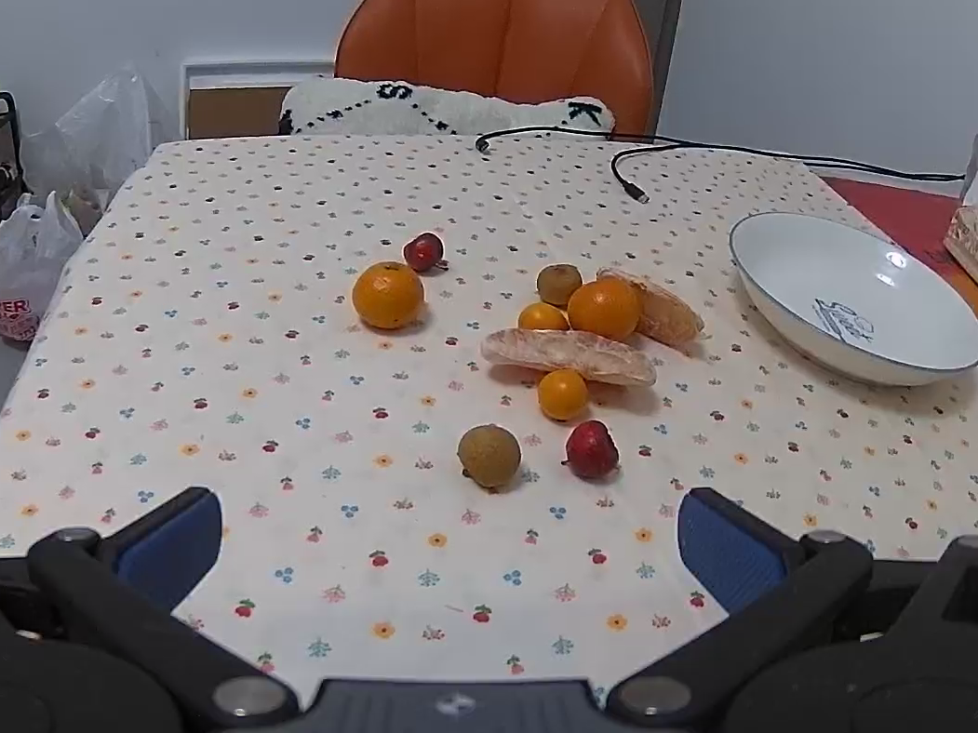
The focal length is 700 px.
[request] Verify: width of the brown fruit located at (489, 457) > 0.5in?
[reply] yes
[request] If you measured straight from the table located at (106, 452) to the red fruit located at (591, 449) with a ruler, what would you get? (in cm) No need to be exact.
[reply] approx. 22cm
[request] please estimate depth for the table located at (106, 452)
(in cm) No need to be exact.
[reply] approx. 29cm
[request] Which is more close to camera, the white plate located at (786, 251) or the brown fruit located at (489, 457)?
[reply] the brown fruit
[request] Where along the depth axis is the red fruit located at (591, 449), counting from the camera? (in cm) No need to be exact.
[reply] approx. 31cm
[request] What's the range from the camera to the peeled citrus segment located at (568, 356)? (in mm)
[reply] approx. 352mm
